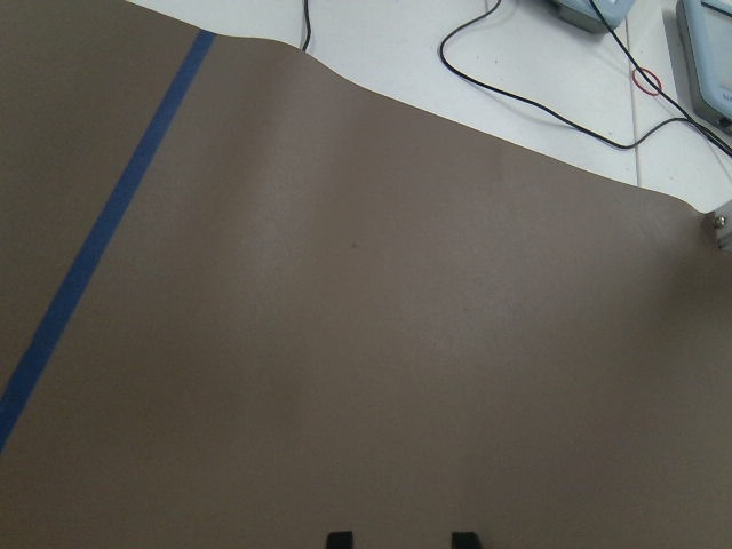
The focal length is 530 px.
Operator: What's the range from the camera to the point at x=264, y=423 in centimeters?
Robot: 23.7
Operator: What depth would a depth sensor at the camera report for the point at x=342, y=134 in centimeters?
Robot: 32.1
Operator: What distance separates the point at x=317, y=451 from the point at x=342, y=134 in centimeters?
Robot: 18.4
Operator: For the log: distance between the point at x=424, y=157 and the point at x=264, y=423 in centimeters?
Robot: 18.9
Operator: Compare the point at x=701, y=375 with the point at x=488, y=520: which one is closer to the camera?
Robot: point at x=488, y=520
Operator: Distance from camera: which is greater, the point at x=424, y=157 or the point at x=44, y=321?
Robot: point at x=424, y=157
